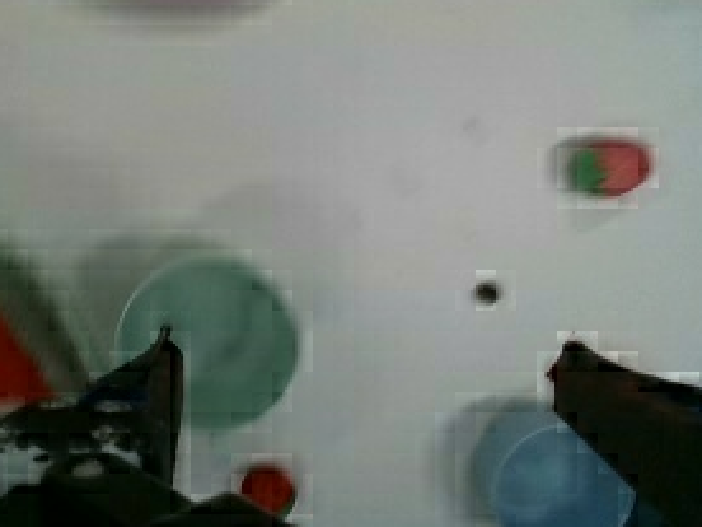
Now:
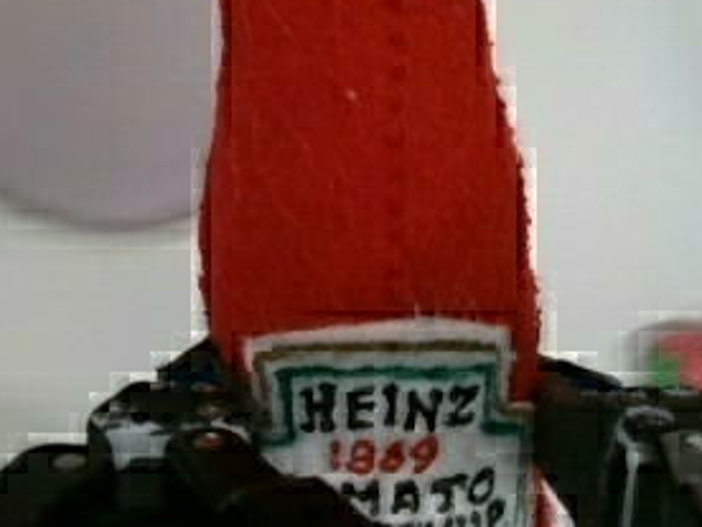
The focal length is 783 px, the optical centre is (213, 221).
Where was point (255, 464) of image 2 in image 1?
on the gripper
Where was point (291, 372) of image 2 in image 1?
moved
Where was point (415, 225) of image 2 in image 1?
out of view
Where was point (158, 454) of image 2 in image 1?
on the gripper
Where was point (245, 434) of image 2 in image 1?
on the gripper
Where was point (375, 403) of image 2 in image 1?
out of view
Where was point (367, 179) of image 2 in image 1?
out of view
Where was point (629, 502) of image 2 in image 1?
on the gripper
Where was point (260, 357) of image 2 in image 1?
moved
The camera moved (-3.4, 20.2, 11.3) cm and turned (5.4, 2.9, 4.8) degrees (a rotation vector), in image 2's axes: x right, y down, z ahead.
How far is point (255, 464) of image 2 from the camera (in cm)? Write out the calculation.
Match in image 1: it moves with the camera, so can't triangulate
Depth by eye ≈ 10.3 cm
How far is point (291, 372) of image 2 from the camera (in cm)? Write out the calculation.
Match in image 1: it moved, so can't triangulate
Depth by eye ≈ 12.9 cm
